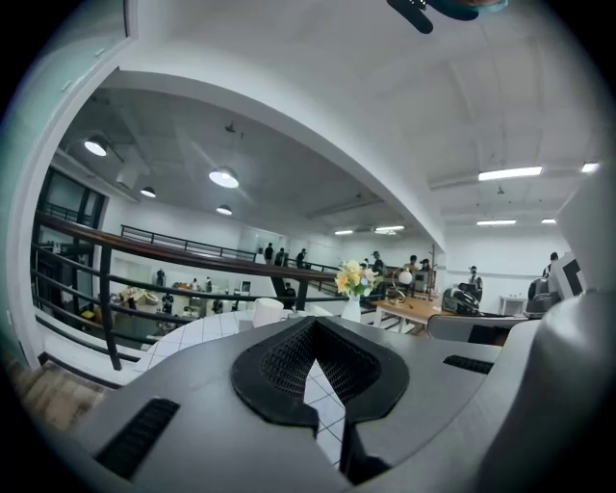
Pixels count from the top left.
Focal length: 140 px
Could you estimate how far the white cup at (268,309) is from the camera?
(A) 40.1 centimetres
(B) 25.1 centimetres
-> (A) 40.1 centimetres
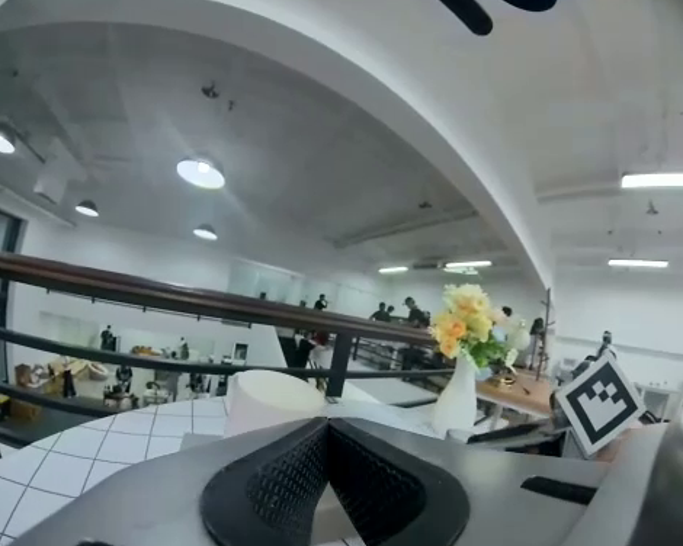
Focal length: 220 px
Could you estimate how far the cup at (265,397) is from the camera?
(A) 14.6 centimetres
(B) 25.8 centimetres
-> (A) 14.6 centimetres
